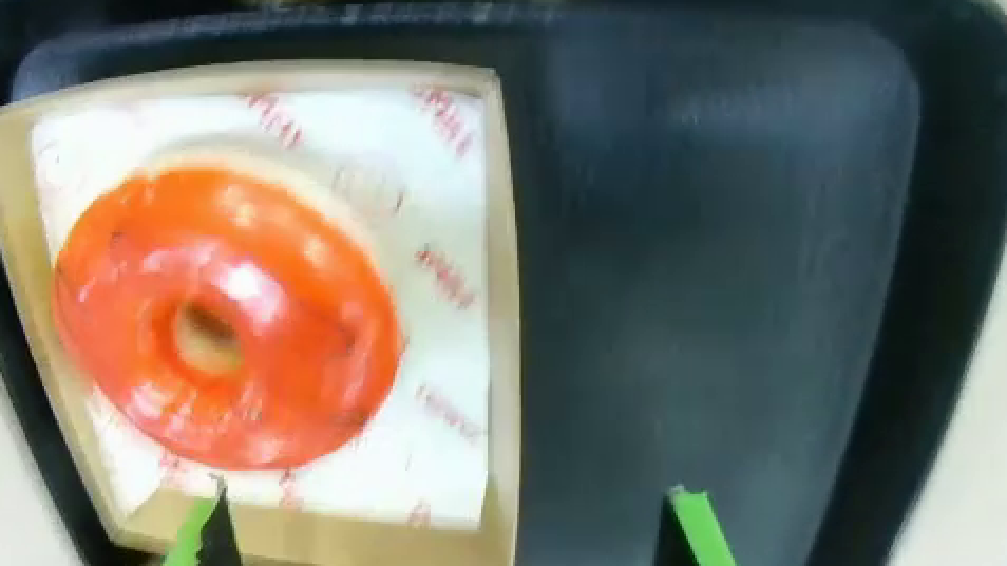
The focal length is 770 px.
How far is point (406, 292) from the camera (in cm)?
18.2
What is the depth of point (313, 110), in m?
0.161
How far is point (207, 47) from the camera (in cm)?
18.3
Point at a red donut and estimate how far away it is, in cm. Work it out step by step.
Location: (224, 315)
Endpoints: (82, 216), (369, 421)
Size in pixels = sqrt((369 - 82)**2 + (421 - 216)**2) = 353 px
Physical size ~ 8.9 cm
Depth = focal length * physical size / size in pixels = 770 * 8.9 / 353 = 19.4 cm
